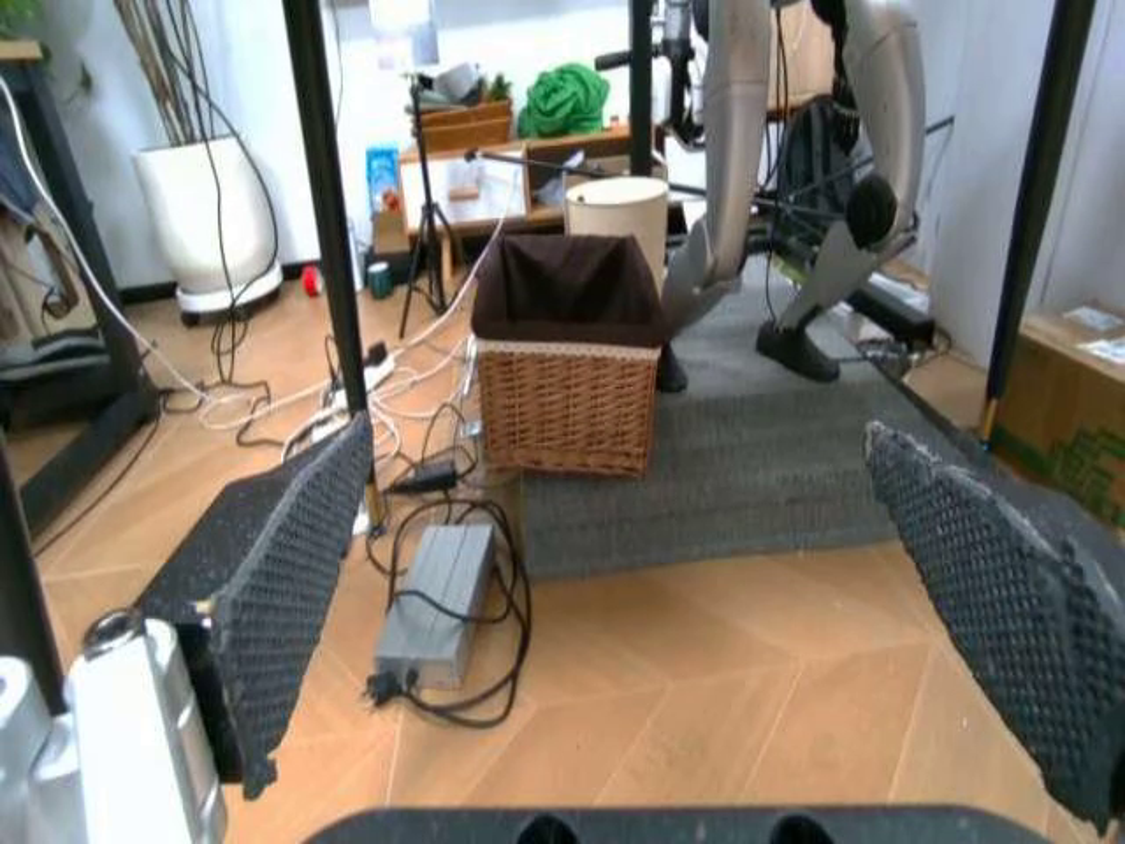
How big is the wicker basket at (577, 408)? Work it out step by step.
Actual span ≈ 29.1 cm
Edges: (482, 403), (653, 412)
Apparent span = √((653 - 482)² + (412 - 403)²) = 171 px
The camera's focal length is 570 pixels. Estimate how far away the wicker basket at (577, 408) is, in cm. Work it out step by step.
Depth = focal length × actual span / apparent span = 570 × 29.1 / 171 = 97.0 cm
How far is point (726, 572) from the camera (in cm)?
99.0
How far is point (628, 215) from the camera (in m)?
1.303
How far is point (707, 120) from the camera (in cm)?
96.6
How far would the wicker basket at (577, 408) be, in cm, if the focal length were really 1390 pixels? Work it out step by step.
Depth = focal length × actual span / apparent span = 1390 × 29.1 / 171 = 236.5 cm
